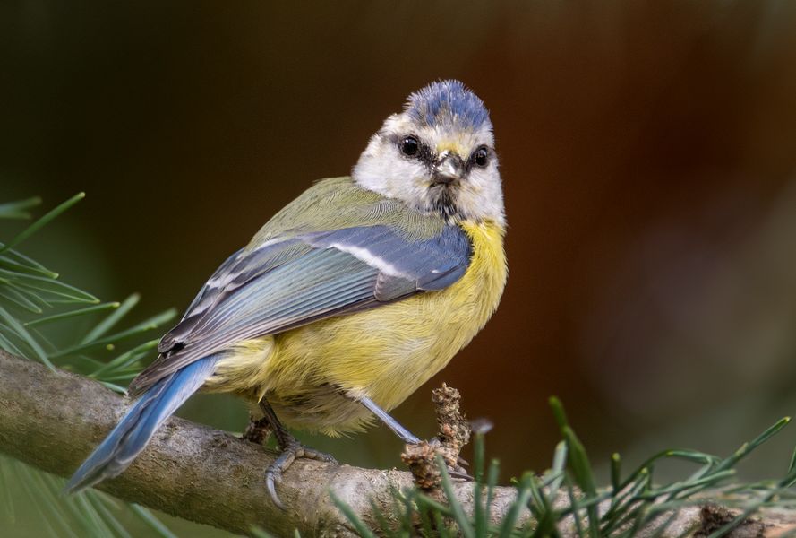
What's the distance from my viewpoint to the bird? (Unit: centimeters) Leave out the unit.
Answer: 22.7
